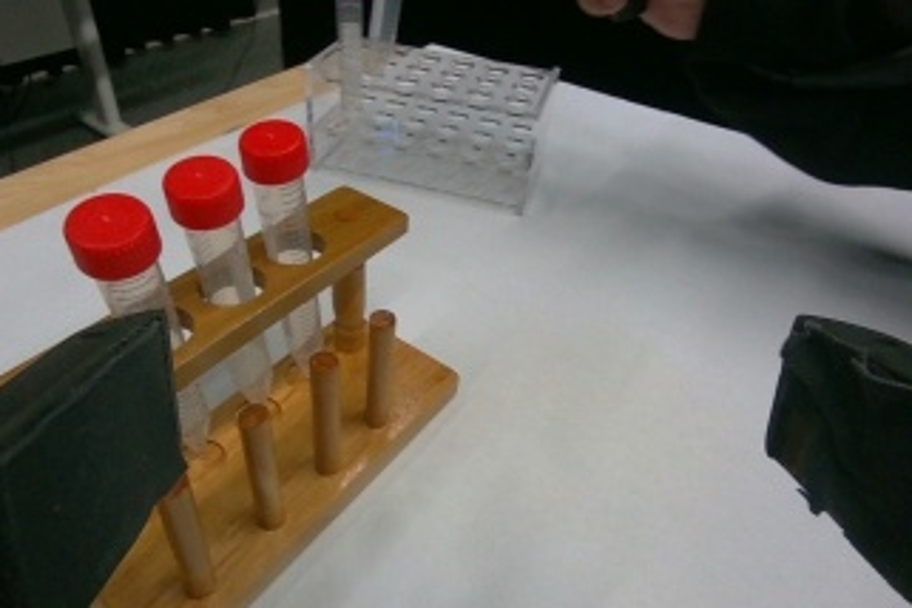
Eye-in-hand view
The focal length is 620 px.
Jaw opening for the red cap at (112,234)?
0.8 in
